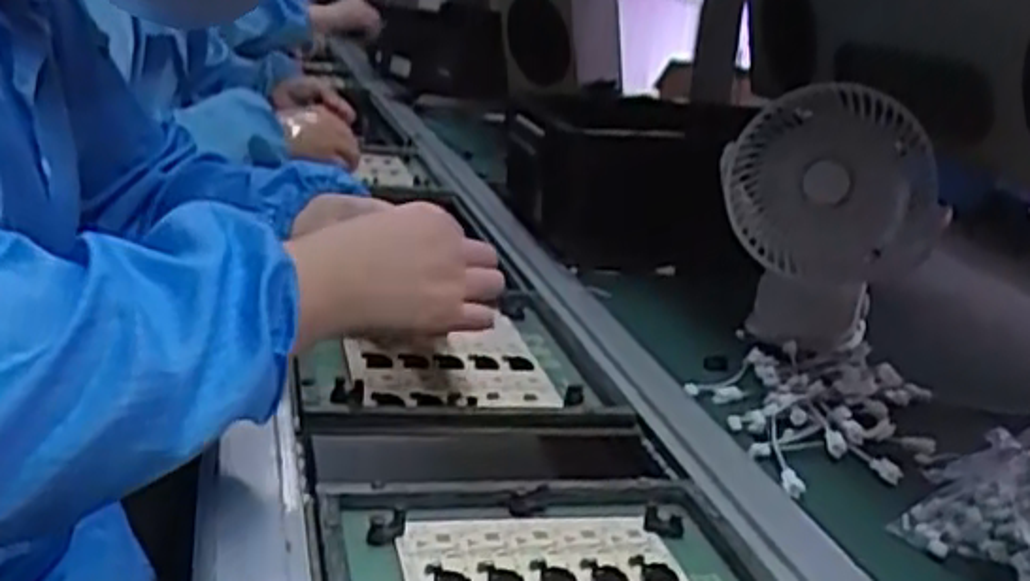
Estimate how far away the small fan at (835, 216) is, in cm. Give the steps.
Edge pixels: (831, 82), (831, 349)
True size ≈ 20.2 cm
Apparent size = 349 - 82 = 267 px
Focal length ≈ 1090 px
Distance from the camera = focal length · true size / apparent size = 1090 · 20.2 / 267 = 82.5 cm
